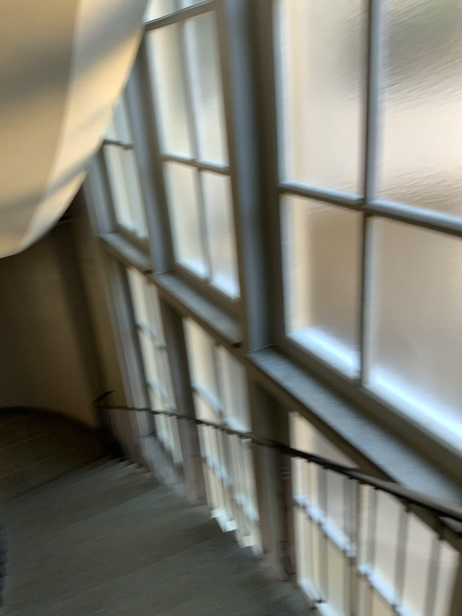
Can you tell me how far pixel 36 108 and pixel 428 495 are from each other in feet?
8.67

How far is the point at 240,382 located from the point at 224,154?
4.53 ft

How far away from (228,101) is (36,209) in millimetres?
2332

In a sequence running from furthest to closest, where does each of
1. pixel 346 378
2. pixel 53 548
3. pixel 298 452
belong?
pixel 53 548, pixel 298 452, pixel 346 378

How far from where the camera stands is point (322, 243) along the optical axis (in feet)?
7.55

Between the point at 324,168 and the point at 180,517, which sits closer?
the point at 324,168

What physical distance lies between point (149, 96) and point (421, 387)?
2.81 m

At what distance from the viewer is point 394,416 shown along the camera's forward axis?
225 cm

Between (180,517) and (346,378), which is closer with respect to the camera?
(346,378)

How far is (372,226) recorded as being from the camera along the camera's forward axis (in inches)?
78.7

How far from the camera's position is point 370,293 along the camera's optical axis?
2.16 meters

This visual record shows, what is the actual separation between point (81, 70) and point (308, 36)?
3.59 ft

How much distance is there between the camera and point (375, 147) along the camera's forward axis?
1.93 meters

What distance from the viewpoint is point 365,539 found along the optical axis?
8.81ft

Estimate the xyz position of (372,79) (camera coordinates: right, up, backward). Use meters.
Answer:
(0.51, 0.79, -1.83)

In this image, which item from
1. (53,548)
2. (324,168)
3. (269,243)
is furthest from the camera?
(53,548)

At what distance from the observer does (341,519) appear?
2.92m

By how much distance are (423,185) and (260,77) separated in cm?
105

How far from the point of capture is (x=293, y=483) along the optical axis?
3.37 m

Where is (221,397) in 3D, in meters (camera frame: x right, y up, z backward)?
(-0.07, -0.75, -4.00)

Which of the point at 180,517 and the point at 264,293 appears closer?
the point at 264,293

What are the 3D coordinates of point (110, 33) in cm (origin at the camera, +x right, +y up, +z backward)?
(-56, 125, -238)

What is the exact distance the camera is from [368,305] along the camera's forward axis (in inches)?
85.9
